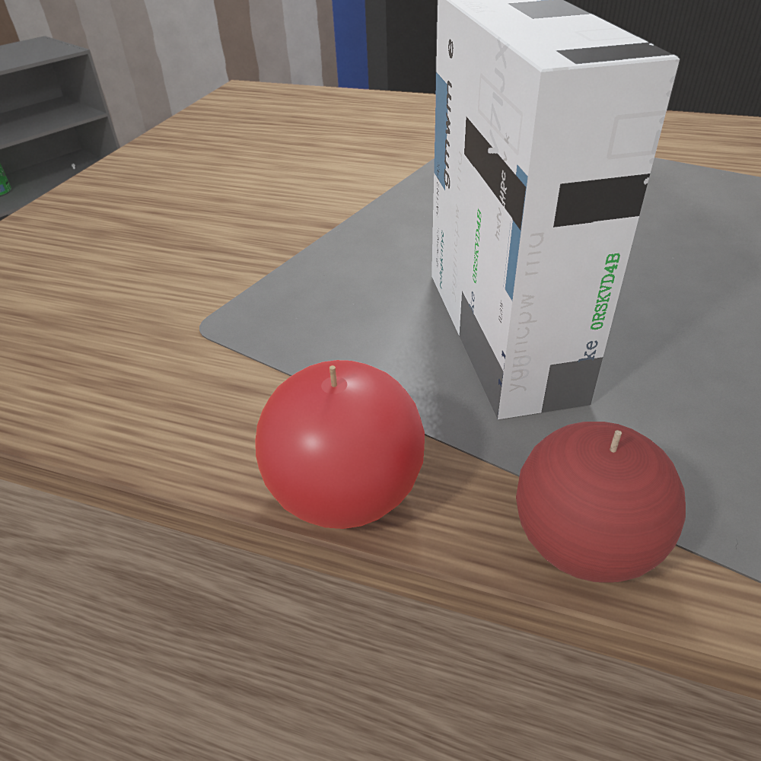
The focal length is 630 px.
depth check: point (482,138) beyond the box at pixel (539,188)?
Yes.
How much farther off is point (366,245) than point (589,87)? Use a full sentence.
Along the optical axis, point (366,245) is offset behind point (589,87) by 27.2 centimeters.
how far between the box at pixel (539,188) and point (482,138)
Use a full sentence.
In the real scene, the box at pixel (539,188) and point (482,138) are separated by 6.2 centimeters, point to point.
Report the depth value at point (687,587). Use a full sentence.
Seen from the camera, point (687,587) lies at a depth of 28.1 centimeters.
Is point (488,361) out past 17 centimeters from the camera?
Yes.
